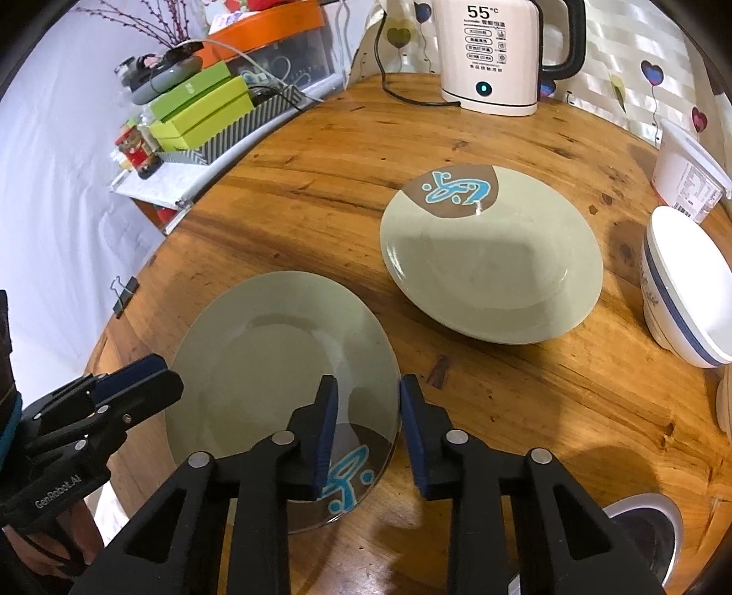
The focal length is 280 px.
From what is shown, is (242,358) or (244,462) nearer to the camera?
(244,462)

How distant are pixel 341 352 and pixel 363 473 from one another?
0.06 metres

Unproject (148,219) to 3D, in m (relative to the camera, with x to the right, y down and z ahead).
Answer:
(-0.827, -0.344, 0.792)

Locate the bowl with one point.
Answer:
(686,293)

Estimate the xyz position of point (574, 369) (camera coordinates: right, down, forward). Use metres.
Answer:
(0.119, 0.034, 0.125)

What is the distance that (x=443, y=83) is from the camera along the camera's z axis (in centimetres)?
28.7

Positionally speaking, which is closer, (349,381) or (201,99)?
(349,381)

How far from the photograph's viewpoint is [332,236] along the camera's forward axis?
20.6 centimetres

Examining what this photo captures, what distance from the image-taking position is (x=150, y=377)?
10.9 cm

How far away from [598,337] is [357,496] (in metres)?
0.16

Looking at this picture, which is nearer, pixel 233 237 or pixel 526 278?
pixel 526 278

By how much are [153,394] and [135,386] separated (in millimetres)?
11

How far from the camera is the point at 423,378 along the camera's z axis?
0.473ft

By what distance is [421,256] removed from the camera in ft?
0.54

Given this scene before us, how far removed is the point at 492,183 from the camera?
0.18 metres

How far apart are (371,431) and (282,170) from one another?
276 millimetres

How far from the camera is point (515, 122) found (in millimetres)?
254

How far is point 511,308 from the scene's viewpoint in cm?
14.1
